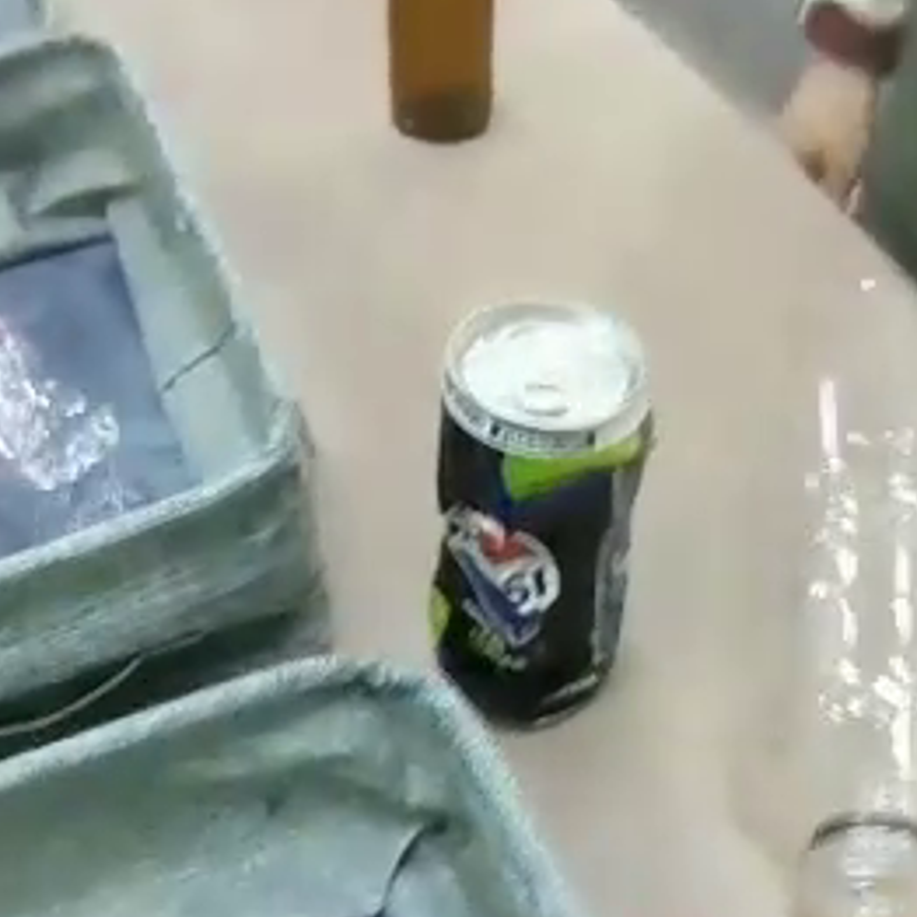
Query: What's the dark can's width?
Result: 5.4 cm
